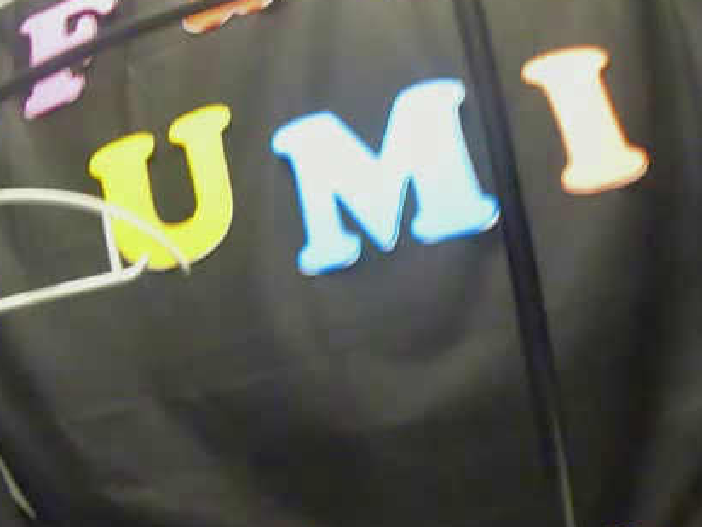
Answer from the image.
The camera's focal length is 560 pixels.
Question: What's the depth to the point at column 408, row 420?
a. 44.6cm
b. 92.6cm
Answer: b

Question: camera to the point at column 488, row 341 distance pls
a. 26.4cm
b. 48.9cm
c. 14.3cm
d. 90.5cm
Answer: d

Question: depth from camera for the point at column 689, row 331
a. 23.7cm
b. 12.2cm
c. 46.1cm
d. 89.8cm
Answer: d

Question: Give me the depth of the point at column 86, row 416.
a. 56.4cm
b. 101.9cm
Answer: b

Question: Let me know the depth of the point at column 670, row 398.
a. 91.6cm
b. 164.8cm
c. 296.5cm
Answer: a

